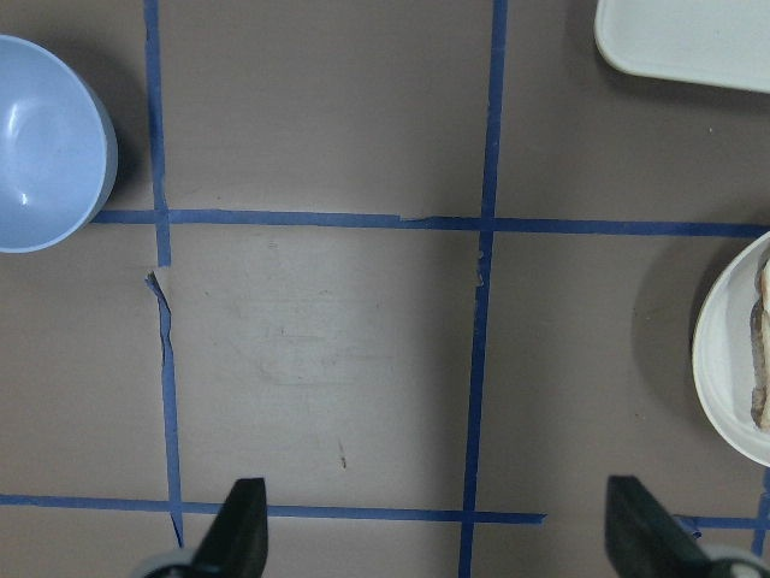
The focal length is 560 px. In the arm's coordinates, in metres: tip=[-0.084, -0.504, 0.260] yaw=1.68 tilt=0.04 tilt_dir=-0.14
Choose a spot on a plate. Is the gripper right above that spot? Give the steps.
Plate: pixel (723, 358)
Going straight down, the gripper lands at: (409, 313)
Offset right in the picture ≈ 0.239 m
Offset up in the picture ≈ -0.039 m
Picture right, in the arm's axes = (cos(yaw), sin(yaw)) = (cos(1.68), sin(1.68)) = (-0.109, 0.994)
Picture up, in the arm's axes = (-sin(yaw), cos(yaw)) = (-0.994, -0.109)
Move = offset right × picture right + offset up × picture up = 0.239 × (-0.109, 0.994) + (-0.039) × (-0.994, -0.109) = (0.013, 0.242) m
Target = tip + move = (-0.084, -0.504) + (0.013, 0.242) = (-0.071, -0.262) m
Distance to move = √(0.013² + 0.242²) = 0.242 m
Lined up (within 0.02 m)? 0.242 ≥ 0.02, so no
